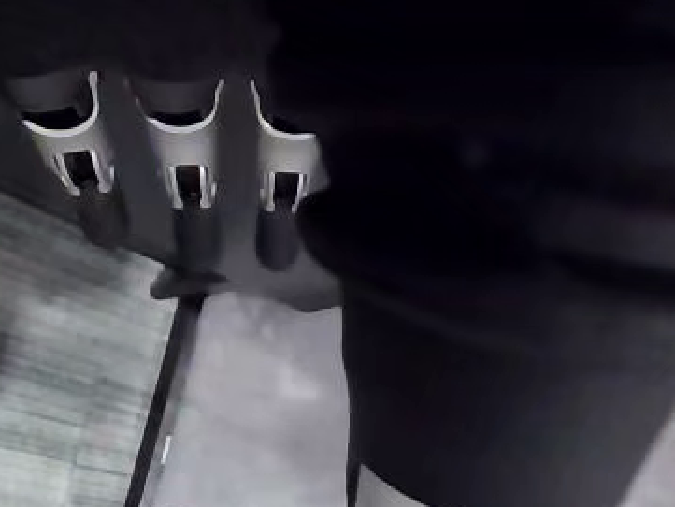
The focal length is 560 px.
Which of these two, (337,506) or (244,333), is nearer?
(337,506)

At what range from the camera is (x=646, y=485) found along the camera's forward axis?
0.810 feet

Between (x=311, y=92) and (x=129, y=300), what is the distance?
67.4 cm

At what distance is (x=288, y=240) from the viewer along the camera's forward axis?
167 mm

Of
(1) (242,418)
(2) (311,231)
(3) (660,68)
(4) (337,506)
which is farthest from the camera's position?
(1) (242,418)

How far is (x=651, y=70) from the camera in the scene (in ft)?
0.14

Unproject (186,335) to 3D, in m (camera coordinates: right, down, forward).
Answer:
(-0.194, 0.105, 0.692)

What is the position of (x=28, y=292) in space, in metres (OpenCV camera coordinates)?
(-0.347, 0.044, 0.607)

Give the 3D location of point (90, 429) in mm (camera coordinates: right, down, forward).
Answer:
(-288, 203, 611)

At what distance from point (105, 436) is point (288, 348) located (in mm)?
282

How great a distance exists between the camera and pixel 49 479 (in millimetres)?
569

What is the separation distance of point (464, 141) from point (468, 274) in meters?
0.01

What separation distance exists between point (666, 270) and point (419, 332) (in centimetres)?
2.2

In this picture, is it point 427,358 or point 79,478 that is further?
point 79,478

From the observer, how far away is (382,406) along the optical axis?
60mm

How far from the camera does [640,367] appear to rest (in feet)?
0.17

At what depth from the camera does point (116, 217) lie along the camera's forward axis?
167 millimetres

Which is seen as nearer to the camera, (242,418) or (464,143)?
(464,143)

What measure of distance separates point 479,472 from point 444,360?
1.3 centimetres

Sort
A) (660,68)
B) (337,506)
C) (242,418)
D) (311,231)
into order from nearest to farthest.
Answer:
(660,68)
(311,231)
(337,506)
(242,418)

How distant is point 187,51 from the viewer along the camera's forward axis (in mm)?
81

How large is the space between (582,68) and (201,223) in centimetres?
15.9

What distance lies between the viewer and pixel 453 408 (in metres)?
0.06
